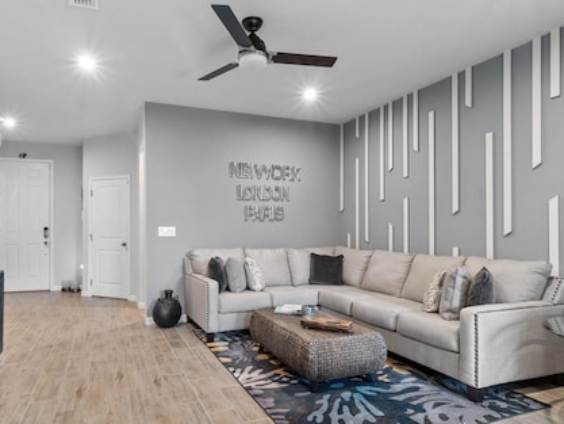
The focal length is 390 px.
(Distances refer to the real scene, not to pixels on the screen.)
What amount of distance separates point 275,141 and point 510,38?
2.92 meters

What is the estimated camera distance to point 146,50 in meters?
3.39

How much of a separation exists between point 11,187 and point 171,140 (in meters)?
3.80

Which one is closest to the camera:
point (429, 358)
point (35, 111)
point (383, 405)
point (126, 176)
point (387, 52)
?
point (383, 405)

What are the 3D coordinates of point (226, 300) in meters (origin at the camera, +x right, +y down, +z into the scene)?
(-0.62, 0.97, 4.16)

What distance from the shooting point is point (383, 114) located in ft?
17.1

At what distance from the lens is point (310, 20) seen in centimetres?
305

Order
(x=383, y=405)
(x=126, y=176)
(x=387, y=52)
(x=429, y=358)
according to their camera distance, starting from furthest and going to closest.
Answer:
(x=126, y=176), (x=387, y=52), (x=429, y=358), (x=383, y=405)

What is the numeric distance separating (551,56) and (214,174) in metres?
3.60

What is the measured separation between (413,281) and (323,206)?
7.03ft

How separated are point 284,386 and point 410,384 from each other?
37.9 inches

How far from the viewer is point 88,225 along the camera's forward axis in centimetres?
648

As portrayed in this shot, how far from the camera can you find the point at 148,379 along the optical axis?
2.89 metres

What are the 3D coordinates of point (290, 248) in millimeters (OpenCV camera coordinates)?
(94, 531, 5536)

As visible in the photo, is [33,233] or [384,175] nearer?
[384,175]

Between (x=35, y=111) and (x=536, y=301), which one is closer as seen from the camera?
(x=536, y=301)

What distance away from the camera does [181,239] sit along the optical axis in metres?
4.88

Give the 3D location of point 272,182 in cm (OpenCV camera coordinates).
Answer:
(-16, -42, 552)

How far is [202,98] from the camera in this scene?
4.68m

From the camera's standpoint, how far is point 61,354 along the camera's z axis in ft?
11.1

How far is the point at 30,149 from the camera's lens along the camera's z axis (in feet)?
21.9

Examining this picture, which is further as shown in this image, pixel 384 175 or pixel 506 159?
pixel 384 175

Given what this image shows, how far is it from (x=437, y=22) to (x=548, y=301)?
2292 millimetres
